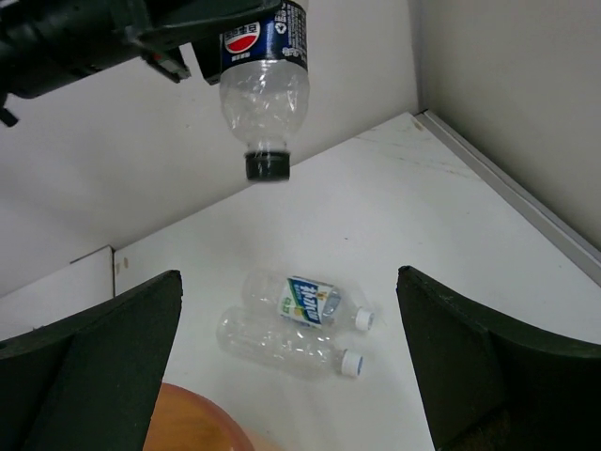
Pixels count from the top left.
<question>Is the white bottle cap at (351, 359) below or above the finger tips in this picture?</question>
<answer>below</answer>
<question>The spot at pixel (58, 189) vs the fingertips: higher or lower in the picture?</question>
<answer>higher</answer>
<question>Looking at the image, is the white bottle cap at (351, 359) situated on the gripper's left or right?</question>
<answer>right</answer>
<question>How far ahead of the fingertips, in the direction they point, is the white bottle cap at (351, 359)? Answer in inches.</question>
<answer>3.7</answer>
